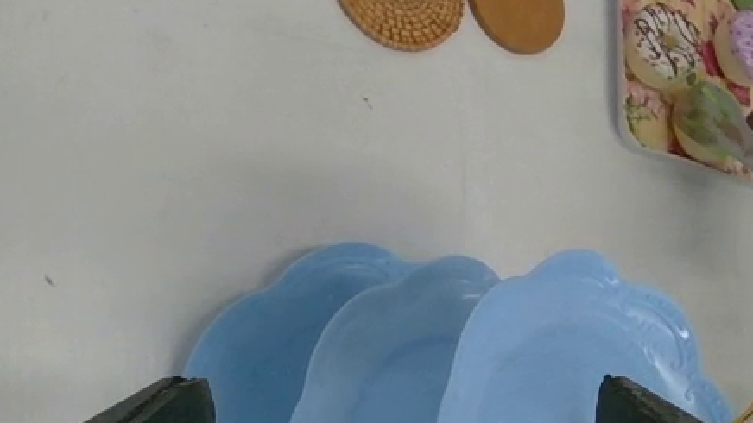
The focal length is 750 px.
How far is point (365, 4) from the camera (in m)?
0.51
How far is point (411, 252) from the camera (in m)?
0.50
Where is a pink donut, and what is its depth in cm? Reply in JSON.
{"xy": [748, 38], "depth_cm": 65.9}
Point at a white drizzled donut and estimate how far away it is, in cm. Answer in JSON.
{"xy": [662, 35], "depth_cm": 63.1}
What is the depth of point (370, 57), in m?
0.51
